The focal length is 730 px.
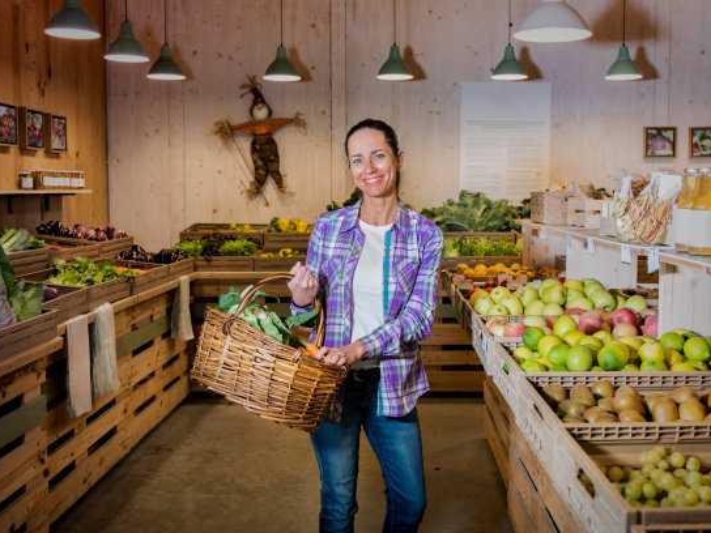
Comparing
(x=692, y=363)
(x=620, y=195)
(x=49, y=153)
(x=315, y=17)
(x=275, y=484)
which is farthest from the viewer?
(x=315, y=17)

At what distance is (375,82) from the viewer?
7536 millimetres

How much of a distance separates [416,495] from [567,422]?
0.62 meters

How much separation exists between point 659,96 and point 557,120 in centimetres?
110

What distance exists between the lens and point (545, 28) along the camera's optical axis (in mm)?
4462

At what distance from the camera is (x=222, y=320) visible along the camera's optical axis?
2.05 metres

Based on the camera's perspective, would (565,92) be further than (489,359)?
Yes

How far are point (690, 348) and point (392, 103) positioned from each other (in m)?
5.42

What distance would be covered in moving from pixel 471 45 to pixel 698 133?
2574 mm

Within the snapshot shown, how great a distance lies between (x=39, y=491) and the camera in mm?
3108

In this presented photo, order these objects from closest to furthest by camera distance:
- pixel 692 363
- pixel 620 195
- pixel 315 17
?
pixel 692 363
pixel 620 195
pixel 315 17

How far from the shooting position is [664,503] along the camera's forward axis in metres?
1.64

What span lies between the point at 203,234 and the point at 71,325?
9.26 feet

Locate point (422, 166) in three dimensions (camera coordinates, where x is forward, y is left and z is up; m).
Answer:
(7.64, -0.70, 1.04)

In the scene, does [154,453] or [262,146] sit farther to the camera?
[262,146]

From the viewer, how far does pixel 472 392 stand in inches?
224

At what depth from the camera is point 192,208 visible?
304 inches

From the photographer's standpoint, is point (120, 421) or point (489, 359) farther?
point (120, 421)

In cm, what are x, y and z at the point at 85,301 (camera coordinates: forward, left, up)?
(383, 140, -18)

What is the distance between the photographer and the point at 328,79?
7.53 metres

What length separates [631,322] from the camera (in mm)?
3120

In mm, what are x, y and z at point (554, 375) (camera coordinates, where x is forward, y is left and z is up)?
(2456, -671, -368)

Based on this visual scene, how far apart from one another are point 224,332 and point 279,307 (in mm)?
3714
